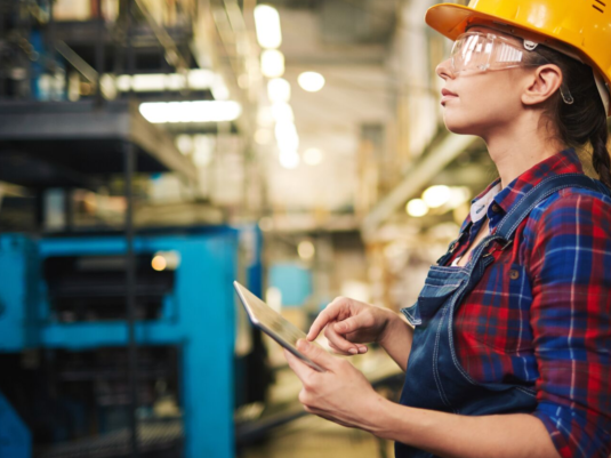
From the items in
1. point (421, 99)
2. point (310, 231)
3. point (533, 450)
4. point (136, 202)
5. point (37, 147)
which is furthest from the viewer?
point (310, 231)

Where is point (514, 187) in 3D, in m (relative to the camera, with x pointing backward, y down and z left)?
(-1.34, -0.09, -0.48)

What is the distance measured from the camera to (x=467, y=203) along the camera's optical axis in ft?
37.0

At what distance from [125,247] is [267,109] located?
1139 cm

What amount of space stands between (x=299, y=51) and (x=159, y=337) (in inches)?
749

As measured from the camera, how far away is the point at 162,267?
444 cm

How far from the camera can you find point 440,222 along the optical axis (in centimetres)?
1691

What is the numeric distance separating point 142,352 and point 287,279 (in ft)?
51.3

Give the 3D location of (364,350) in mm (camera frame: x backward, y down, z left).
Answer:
(-1467, 302, -148)

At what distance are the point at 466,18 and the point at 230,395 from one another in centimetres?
298

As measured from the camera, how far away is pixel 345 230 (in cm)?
2540

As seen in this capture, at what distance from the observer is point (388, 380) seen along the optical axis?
15.5 ft

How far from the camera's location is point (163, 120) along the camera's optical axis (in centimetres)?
630

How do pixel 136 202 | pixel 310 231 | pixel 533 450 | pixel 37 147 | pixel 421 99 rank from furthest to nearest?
pixel 310 231 > pixel 421 99 > pixel 136 202 > pixel 37 147 > pixel 533 450

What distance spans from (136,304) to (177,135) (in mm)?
3248

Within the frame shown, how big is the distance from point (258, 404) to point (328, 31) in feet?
56.4

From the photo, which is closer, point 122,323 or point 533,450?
point 533,450

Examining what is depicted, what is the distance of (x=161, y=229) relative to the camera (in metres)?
5.02

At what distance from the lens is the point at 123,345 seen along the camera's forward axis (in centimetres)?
378

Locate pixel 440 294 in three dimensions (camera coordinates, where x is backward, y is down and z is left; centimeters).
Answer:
(-134, 15, -31)

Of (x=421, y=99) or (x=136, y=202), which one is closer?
(x=136, y=202)

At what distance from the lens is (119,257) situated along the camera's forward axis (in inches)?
165

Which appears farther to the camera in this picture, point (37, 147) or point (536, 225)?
point (37, 147)
